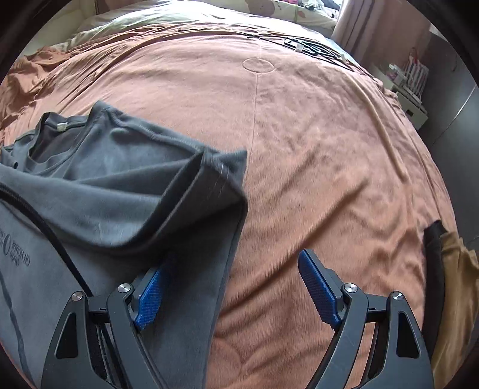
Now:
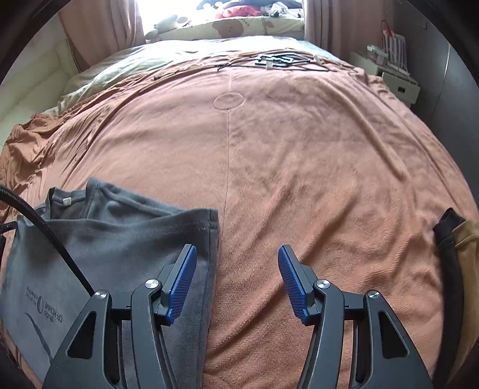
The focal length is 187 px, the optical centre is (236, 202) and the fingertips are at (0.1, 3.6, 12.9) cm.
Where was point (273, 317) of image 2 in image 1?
[292, 272]
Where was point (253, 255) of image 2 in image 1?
[278, 205]
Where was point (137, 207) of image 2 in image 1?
[149, 135]
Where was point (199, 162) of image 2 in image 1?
[225, 108]
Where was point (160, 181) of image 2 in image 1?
[178, 116]
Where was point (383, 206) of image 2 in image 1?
[387, 196]
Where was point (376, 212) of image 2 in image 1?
[382, 198]
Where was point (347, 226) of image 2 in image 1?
[360, 202]
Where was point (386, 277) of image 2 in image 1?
[387, 256]
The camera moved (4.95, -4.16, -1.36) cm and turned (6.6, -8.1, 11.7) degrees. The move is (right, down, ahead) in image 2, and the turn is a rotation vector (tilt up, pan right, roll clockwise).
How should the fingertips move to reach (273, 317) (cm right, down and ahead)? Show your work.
Same point in image 1: (292, 272)
Lens distortion: large, but it has little effect on this depth
With the camera's turn undone = (292, 272) rotated by (-6.6, 8.1, -11.7) degrees = (343, 286)
Parallax in x = 343 - 273 = 70 px
Pixels from centre = 343 - 236 = 107 px
Depth = (focal length * move right - pixels from centre * move ahead) / parallax = (187 * 4.95 - 107 * (-1.36)) / 70 = (925.65 - (-145.52)) / 70 = 1071.17 / 70 = 15.3 cm
Right of the camera: about 3.5 cm
Down from the camera: about 11.1 cm
From the fingertips = (right, down, depth) - fingertips = (3.5, 11.1, 15.3) - (0.1, 3.6, 12.9) = (3.4, 7.5, 2.4) cm
Would closing now pinch that exact spot? no
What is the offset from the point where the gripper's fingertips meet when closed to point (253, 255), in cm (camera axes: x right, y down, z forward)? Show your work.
Same point in image 1: (278, 205)
Lens distortion: small
With the camera's turn undone = (278, 205) rotated by (-6.6, 8.1, -11.7) degrees = (309, 215)
Parallax in x = 309 - 253 = 56 px
Pixels from centre = 309 - 236 = 73 px
Depth = (focal length * move right - pixels from centre * move ahead) / parallax = (187 * 4.95 - 73 * (-1.36)) / 56 = (925.65 - (-99.28)) / 56 = 1024.93 / 56 = 18.3 cm
Right of the camera: about 1.7 cm
Down from the camera: about 5.4 cm
From the fingertips = (right, down, depth) - fingertips = (1.7, 5.4, 18.3) - (0.1, 3.6, 12.9) = (1.6, 1.8, 5.4) cm
Would closing now pinch that exact spot? no
